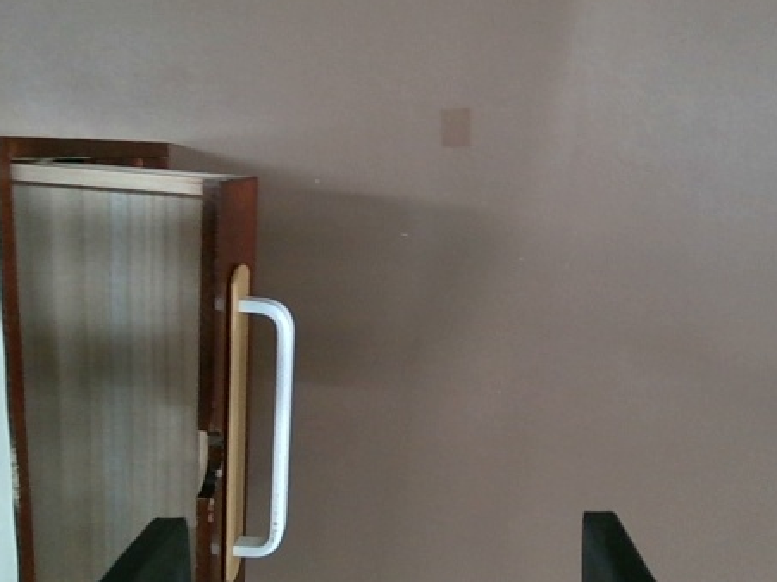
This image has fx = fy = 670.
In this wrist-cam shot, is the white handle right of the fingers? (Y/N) N
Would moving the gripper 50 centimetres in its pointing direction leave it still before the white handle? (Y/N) N
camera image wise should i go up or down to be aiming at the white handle down
